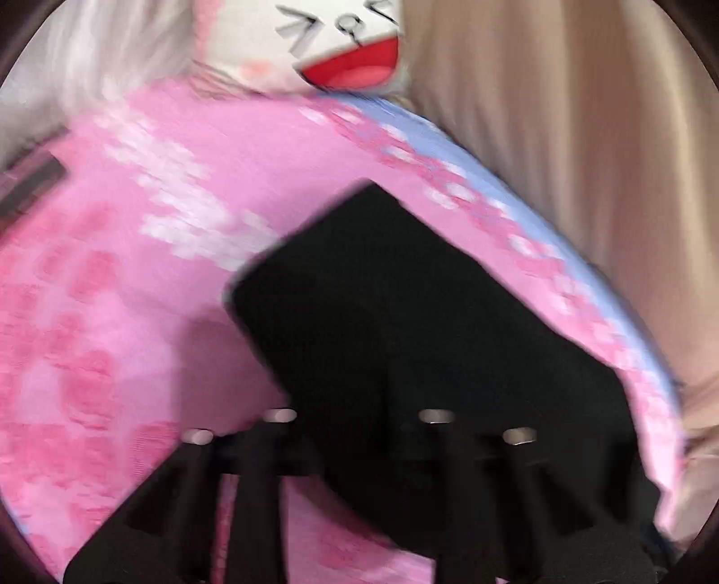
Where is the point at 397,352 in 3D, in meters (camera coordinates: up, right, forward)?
(-0.030, 0.020, 0.135)

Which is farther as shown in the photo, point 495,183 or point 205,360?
point 495,183

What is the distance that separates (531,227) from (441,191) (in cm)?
18.1

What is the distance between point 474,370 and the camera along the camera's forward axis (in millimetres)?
148

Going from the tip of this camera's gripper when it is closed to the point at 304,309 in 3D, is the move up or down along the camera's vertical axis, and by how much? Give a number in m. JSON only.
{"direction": "up", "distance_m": 0.026}

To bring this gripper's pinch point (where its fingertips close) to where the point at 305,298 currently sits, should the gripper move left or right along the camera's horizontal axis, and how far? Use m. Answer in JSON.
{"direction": "left", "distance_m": 0.026}

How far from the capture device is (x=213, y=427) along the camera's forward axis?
0.320 feet

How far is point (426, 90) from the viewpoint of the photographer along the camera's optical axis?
0.377 metres

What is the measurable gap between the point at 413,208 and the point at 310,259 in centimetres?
14.4

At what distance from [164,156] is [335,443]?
0.827 ft

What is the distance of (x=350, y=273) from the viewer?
0.148 metres

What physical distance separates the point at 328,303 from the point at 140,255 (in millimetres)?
117

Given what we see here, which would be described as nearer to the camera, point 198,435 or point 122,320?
point 198,435

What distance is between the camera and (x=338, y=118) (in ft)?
1.056

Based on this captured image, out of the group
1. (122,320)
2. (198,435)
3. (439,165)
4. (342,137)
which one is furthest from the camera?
(439,165)

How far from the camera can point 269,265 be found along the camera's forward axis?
14.0 cm

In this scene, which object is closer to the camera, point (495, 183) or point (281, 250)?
point (281, 250)

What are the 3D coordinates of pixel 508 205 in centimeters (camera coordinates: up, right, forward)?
(13.0, 22.7, 36.1)

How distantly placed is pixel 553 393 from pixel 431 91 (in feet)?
1.552

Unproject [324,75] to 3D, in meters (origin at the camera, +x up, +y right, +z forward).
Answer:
(0.320, -0.049, 0.315)

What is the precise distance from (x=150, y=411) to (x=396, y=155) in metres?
0.342

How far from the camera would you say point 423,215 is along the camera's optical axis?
249mm

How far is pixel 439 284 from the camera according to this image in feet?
0.545

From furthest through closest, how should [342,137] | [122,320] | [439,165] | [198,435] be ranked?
1. [439,165]
2. [342,137]
3. [122,320]
4. [198,435]

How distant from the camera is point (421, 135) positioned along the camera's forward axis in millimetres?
391

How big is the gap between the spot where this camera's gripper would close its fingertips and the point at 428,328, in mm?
46

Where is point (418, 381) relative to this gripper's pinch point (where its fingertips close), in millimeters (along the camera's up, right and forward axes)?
(-10, 30, 1)
